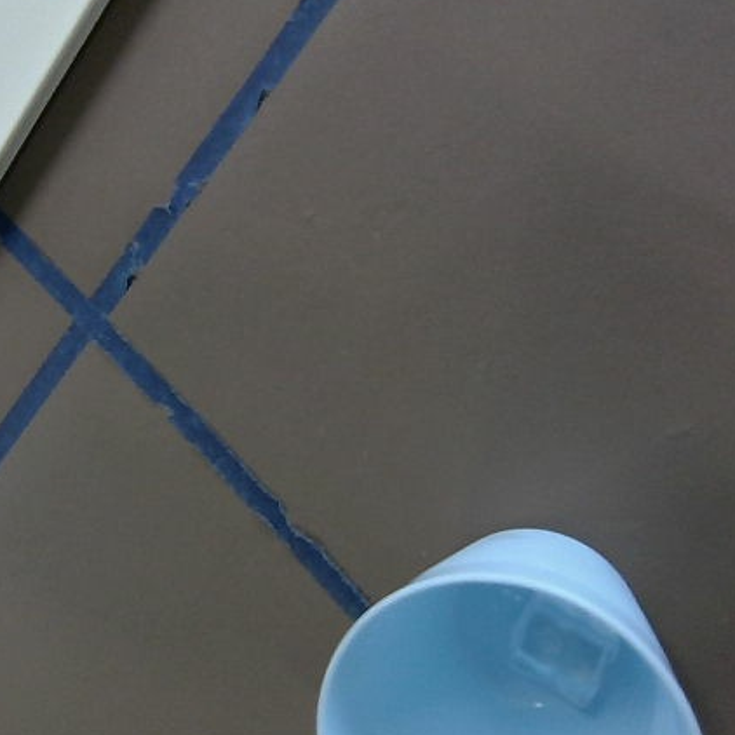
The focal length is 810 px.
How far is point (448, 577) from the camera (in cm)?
16.3
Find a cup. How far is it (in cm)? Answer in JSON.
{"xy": [509, 678], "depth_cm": 22.9}
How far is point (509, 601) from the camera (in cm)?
22.9
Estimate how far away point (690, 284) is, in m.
0.214
